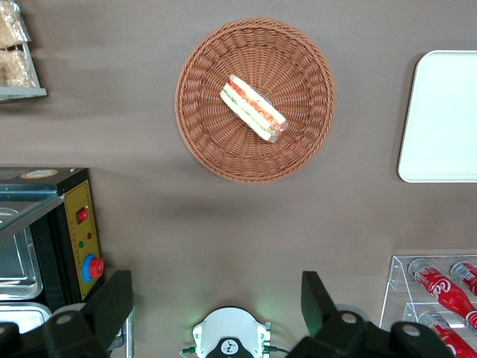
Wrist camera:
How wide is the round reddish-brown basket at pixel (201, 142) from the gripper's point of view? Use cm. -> about 29 cm
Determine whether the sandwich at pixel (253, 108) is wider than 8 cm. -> no
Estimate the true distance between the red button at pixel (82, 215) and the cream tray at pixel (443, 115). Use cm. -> about 77 cm
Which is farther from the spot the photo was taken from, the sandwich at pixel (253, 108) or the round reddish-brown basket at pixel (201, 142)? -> the round reddish-brown basket
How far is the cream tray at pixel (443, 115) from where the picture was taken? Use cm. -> about 59 cm
